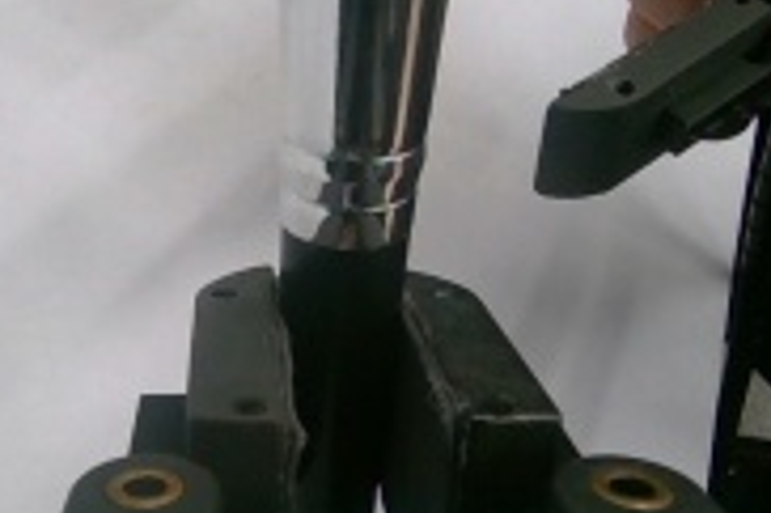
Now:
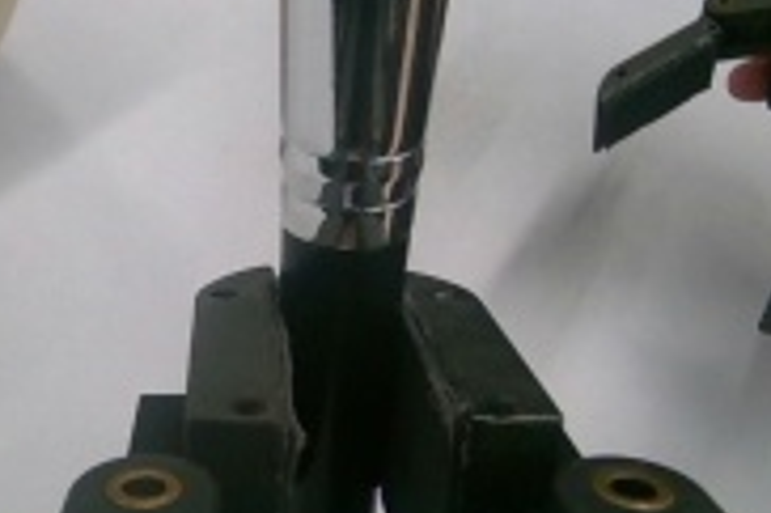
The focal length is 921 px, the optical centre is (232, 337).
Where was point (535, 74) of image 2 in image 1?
out of view
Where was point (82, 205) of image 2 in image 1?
out of view
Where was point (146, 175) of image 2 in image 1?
out of view
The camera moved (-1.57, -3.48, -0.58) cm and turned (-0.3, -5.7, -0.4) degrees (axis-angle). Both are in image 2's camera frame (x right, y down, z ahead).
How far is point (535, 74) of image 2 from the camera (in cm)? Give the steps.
Match in image 1: out of view, so can't triangulate
Depth by eye ≈ 34.2 cm
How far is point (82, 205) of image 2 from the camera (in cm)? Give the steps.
Match in image 1: out of view, so can't triangulate
Depth by eye ≈ 22.3 cm
